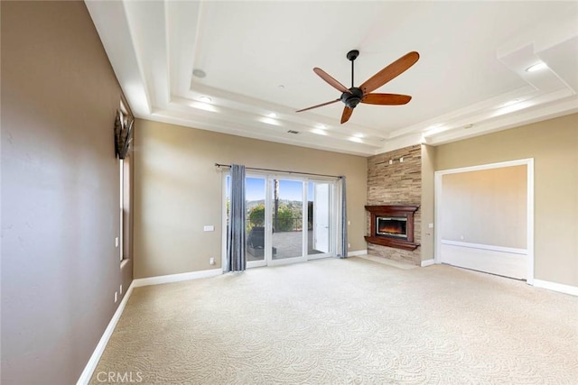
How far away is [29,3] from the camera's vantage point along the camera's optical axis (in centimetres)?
129

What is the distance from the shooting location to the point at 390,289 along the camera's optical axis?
14.1 ft

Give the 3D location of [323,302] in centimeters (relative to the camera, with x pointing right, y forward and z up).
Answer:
(54, 376, -172)

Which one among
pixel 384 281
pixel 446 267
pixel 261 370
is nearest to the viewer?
pixel 261 370

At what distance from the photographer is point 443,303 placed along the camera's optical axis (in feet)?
12.3

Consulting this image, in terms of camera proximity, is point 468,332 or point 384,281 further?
point 384,281

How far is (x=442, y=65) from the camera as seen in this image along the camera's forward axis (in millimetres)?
3342

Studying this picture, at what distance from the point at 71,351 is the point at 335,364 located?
2192 millimetres

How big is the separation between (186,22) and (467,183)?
9.96 m

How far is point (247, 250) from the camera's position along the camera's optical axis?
5.59 metres

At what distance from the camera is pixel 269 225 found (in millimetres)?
5891

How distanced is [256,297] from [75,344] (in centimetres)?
239

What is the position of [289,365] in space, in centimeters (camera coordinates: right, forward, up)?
(0, 231, -166)

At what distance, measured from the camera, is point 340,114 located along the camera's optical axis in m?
5.21

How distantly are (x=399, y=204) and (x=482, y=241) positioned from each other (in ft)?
14.3

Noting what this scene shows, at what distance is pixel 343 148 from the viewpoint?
6.66m

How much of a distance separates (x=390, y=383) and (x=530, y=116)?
5.36 meters

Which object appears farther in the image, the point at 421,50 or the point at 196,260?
the point at 196,260

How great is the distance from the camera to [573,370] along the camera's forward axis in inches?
89.1

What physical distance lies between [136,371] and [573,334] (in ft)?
15.9

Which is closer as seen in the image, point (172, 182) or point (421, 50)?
point (421, 50)

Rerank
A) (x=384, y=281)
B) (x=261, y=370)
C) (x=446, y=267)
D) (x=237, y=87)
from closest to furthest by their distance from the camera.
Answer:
(x=261, y=370), (x=237, y=87), (x=384, y=281), (x=446, y=267)

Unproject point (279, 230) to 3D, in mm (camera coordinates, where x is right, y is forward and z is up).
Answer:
(-239, 6074, -957)
